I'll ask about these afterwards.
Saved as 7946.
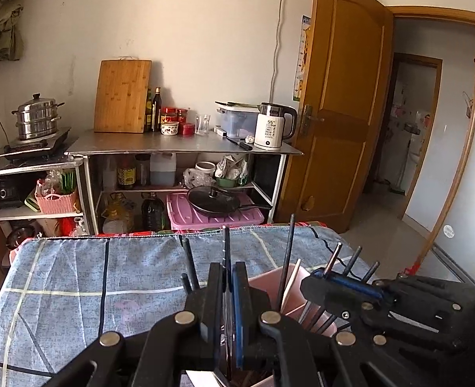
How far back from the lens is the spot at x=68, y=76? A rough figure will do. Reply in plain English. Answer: I'd say 1.0 m.
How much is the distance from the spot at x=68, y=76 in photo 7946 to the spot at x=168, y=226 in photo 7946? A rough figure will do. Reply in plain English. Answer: It's about 1.1 m.
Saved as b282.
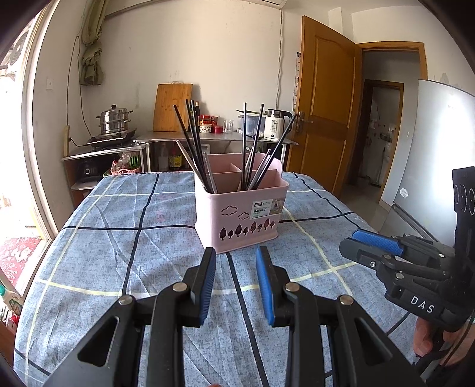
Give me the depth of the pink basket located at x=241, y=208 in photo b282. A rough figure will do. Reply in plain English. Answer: 0.3 m, roughly.
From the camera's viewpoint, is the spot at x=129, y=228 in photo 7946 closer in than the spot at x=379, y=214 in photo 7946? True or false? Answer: true
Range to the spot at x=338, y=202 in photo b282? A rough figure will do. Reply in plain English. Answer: 0.5 m or so.
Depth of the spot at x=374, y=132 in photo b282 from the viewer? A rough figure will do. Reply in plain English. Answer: The depth is 2.6 m.
